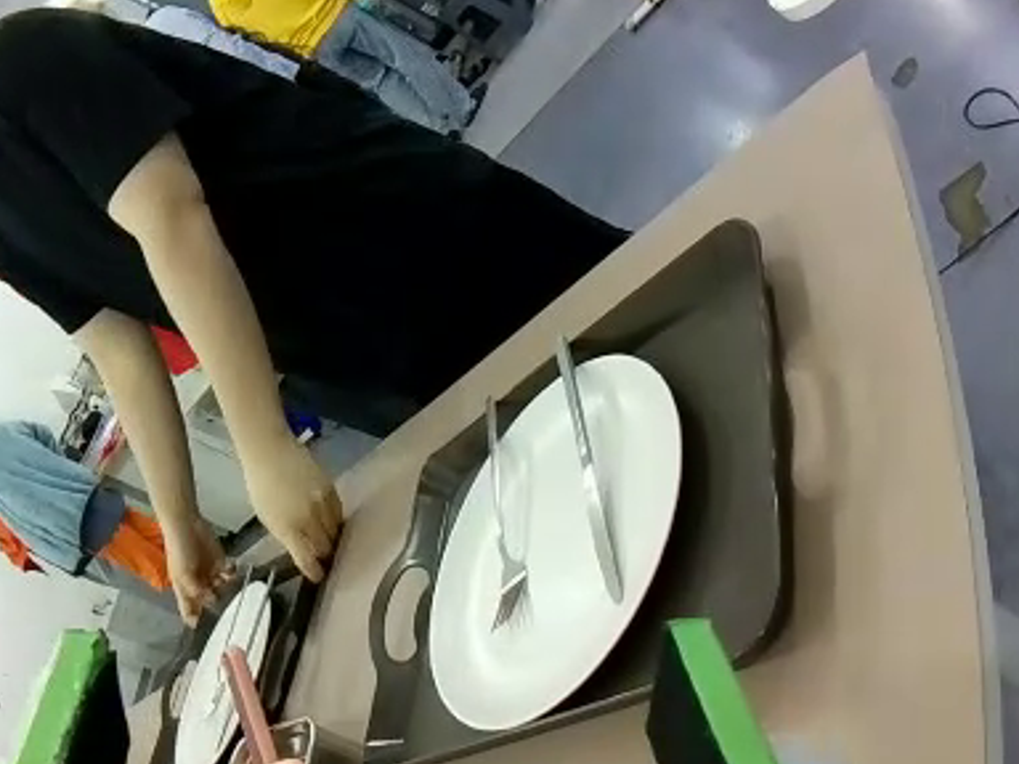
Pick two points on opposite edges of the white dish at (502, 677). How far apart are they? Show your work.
Actual size ≈ 25.4 cm
Edges: (482, 728), (631, 356)
Size in the image = sqrt((631 - 482)^2 + (728 - 356)^2) = 401 px
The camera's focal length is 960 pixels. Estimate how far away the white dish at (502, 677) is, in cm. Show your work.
Depth = focal length * actual size / size in the image = 960 * 25.4 / 401 = 60.8 cm
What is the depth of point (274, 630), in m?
1.015
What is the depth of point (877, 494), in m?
0.409
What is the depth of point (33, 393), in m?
5.207
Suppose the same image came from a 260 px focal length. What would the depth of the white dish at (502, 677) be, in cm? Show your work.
Depth = focal length * actual size / size in the image = 260 * 25.4 / 401 = 16.5 cm
